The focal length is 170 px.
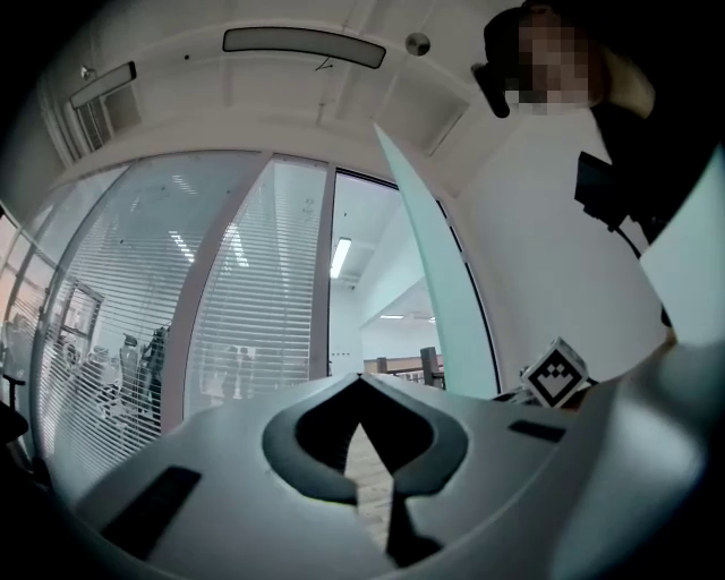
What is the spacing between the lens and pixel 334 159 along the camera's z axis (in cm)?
102.7

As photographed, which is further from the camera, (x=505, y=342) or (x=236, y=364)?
(x=505, y=342)

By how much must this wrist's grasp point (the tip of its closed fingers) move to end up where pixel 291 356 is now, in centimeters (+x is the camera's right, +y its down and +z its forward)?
(-22.3, 14.9, 37.3)

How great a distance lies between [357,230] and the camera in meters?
3.252

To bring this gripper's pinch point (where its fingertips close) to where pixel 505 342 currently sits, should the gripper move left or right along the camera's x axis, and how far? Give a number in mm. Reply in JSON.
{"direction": "right", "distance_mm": 843}

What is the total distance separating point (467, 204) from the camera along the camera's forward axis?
1.302 metres

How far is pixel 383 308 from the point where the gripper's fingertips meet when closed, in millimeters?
3121

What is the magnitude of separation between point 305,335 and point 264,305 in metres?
0.170

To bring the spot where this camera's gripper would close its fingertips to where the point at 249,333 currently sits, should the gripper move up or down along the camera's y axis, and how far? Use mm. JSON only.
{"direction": "down", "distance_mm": 81}

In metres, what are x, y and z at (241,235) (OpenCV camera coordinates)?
(-0.482, -0.223, 0.588)

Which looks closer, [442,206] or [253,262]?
[253,262]

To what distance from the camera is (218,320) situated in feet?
1.462

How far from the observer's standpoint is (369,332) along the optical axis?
408.7 centimetres

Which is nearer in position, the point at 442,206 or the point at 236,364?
the point at 236,364

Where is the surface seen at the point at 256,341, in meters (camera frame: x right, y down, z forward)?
(-0.323, 0.157, 0.466)

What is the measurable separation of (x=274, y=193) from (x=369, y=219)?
2.527 meters

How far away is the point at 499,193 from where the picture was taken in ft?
3.263

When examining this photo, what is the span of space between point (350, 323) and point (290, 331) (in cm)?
382.5

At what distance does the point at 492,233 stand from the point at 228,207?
1653 millimetres

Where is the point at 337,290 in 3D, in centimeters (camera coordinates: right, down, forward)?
(-66.5, 0.5, 451.6)

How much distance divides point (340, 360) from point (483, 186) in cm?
395.6

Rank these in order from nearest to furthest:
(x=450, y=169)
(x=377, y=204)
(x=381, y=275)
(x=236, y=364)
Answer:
(x=236, y=364)
(x=450, y=169)
(x=377, y=204)
(x=381, y=275)

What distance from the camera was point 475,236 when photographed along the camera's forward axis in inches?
47.82

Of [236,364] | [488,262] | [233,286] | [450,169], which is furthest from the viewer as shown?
[450,169]

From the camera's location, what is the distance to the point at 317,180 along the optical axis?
87.7 cm

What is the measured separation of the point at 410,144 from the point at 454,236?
1.848m

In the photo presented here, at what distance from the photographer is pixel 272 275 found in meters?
0.568
